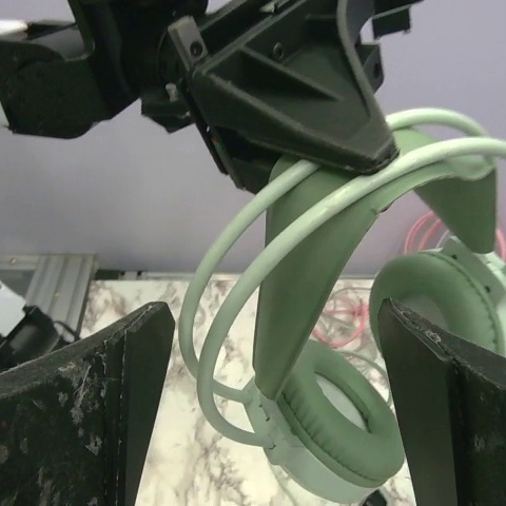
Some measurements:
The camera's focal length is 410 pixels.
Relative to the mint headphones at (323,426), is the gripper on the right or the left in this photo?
left
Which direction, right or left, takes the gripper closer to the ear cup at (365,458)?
right
